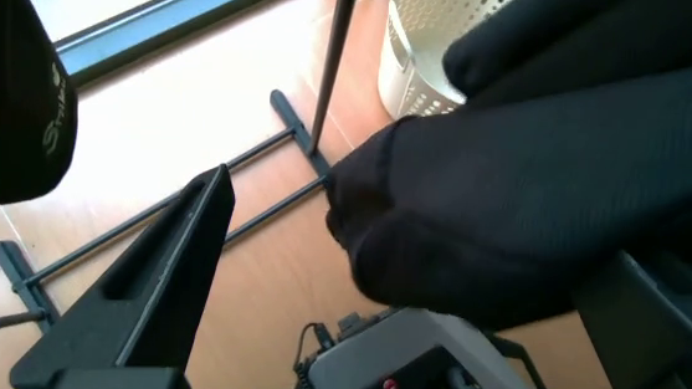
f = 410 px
Using depth, how far is the spot at pixel (5, 233) from the spot at pixel (460, 361)?
42.4 inches
Roughly how much farther back than the spot at pixel (460, 361) is the spot at pixel (379, 82)?
13.3 inches
Need depth of the spot at pixel (623, 353) from the camera.
5.2 inches
Give me the range from the camera to the spot at pixel (346, 92).
48.2 inches
Camera-to-spot at pixel (577, 351) range?
44.7 inches
What's the depth to the spot at pixel (5, 233)?
37.8 inches
